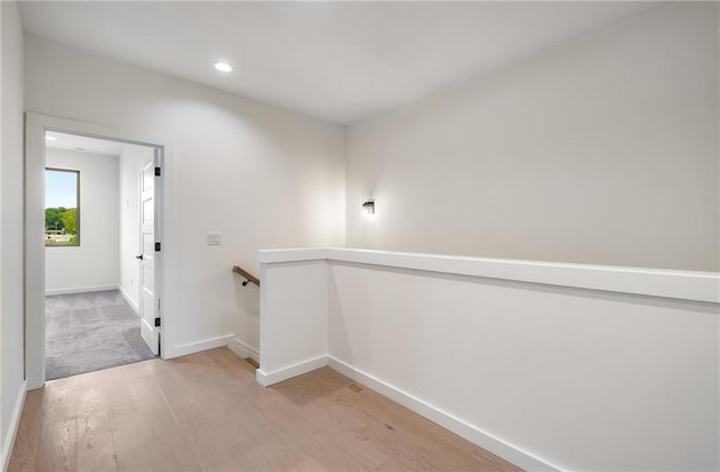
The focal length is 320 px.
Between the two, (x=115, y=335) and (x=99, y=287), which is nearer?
(x=115, y=335)

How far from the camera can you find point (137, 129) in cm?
279

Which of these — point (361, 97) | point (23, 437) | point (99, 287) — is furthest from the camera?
point (99, 287)

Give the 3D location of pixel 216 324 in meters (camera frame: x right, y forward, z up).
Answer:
(-1.45, 3.24, -0.89)

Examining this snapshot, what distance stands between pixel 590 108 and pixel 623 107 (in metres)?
0.20

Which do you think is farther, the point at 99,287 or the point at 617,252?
the point at 99,287

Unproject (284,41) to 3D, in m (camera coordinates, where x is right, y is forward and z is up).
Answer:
(-0.57, 2.42, 1.47)

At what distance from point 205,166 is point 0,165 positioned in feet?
5.42

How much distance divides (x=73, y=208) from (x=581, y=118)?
775 cm

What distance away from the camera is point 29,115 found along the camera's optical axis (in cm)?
233

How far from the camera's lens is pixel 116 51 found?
8.41ft

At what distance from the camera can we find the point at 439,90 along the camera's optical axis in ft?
10.7

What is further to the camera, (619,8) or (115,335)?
(115,335)

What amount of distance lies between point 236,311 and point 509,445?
2.70 m

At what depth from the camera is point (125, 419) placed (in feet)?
6.66

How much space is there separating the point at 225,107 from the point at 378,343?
2750 mm

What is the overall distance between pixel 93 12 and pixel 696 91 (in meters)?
3.87

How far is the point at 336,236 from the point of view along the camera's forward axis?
4.39 metres

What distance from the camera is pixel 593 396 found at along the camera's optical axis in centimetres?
144

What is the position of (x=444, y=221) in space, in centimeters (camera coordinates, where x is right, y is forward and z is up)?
(87, 328, 14)

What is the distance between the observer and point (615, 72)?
223 cm

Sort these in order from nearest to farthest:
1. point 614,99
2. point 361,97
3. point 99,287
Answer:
1. point 614,99
2. point 361,97
3. point 99,287

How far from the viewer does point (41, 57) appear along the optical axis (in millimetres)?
2400
